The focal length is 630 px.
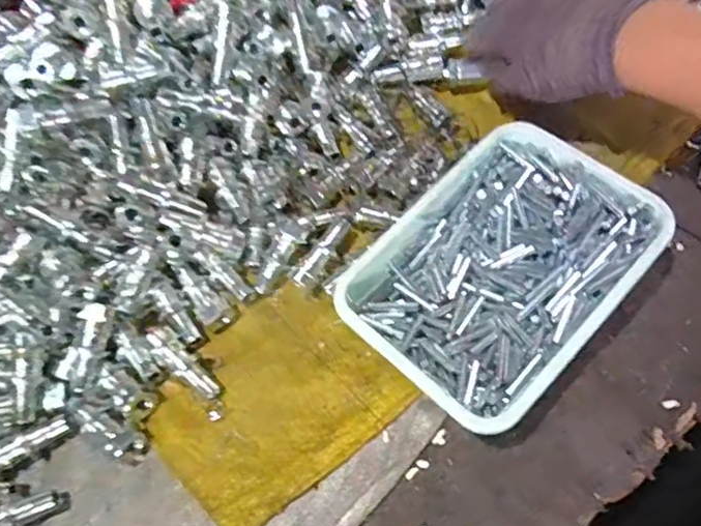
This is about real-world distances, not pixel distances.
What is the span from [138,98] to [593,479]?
1.157 feet

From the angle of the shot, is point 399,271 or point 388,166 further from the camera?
point 388,166

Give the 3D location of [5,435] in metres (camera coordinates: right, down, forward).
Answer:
(-0.199, 0.100, 0.380)

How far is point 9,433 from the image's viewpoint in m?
0.38

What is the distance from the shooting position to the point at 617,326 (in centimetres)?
36.0

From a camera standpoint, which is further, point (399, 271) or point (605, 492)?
point (399, 271)

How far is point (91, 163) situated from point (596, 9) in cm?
31.6

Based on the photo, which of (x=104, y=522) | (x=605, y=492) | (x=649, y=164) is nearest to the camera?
(x=605, y=492)

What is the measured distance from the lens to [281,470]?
13.91 inches

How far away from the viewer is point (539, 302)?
348mm

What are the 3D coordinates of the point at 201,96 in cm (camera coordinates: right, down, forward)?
(-9.5, -10.6, 41.4)

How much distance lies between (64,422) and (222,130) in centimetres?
21.0

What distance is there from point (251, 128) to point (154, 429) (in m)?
0.20

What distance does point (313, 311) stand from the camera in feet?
1.31

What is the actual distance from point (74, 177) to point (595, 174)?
0.32 metres

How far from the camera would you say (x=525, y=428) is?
33.8 cm

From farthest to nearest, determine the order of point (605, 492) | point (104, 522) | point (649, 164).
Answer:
1. point (649, 164)
2. point (104, 522)
3. point (605, 492)

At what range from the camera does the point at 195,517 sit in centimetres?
35.2

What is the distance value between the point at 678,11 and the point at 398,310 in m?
0.23

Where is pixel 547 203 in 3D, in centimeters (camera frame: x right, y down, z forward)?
(11.8, -3.6, 36.9)

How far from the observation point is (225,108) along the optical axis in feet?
1.38

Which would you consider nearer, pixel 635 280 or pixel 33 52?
pixel 635 280

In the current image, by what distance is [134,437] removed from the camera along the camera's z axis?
1.207ft
